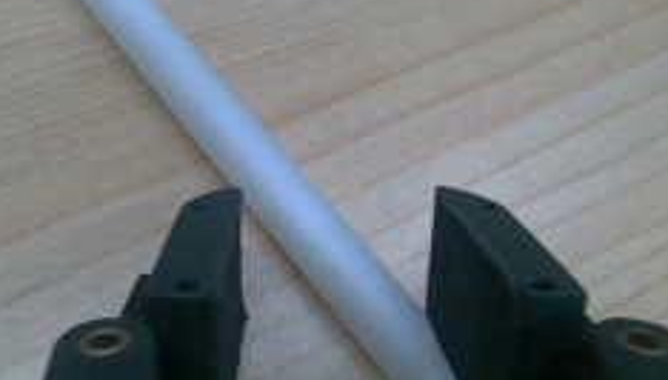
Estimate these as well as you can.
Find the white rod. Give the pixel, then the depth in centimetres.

<269, 175>, 12.5 cm

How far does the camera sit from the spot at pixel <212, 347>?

Roughly 7.1 cm

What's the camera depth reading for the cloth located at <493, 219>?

I don't see the cloth anywhere in the frame.

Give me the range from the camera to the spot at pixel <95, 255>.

Roughly 11.9 cm

